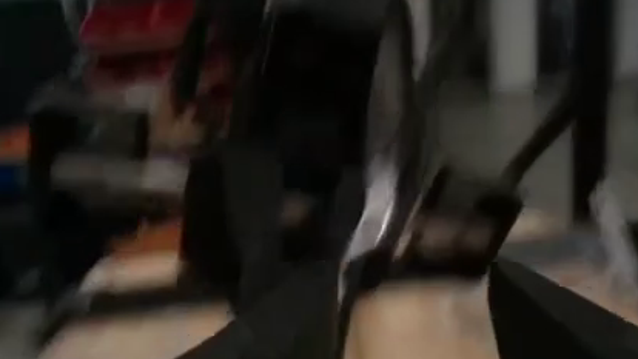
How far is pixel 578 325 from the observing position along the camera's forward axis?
6.8 centimetres

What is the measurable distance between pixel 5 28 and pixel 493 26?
172.83 inches

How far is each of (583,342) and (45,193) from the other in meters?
0.183

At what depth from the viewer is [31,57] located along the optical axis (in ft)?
13.738

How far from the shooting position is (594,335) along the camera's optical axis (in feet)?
0.214

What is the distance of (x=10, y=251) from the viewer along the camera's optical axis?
9.071ft

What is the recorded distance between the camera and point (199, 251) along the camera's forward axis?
182mm

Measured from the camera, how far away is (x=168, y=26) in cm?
365.4

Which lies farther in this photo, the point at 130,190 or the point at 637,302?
the point at 637,302

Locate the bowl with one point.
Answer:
(382, 179)

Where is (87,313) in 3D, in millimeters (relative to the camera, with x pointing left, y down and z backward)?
(307, 180, -698)

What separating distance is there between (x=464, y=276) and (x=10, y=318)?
3021 millimetres

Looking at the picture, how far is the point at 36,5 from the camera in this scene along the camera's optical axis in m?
4.238

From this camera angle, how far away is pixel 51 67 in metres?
4.209

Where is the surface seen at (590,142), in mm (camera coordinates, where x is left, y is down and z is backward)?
(-351, -48, -608)

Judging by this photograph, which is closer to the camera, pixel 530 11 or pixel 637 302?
pixel 637 302

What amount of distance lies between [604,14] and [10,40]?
4602 mm

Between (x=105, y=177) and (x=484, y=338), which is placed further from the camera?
(x=484, y=338)
